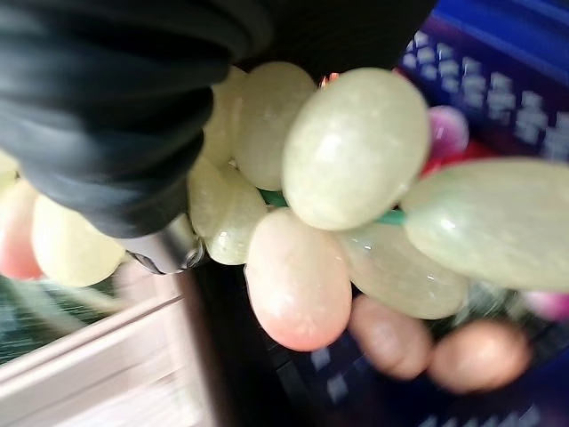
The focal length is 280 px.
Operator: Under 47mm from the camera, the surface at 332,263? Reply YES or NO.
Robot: NO
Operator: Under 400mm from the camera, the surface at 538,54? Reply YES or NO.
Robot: YES
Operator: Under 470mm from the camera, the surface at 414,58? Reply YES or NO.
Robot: YES
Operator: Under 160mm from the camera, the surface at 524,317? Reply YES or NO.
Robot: NO
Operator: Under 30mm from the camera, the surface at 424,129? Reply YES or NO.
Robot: NO
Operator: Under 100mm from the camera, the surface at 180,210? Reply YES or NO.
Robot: YES
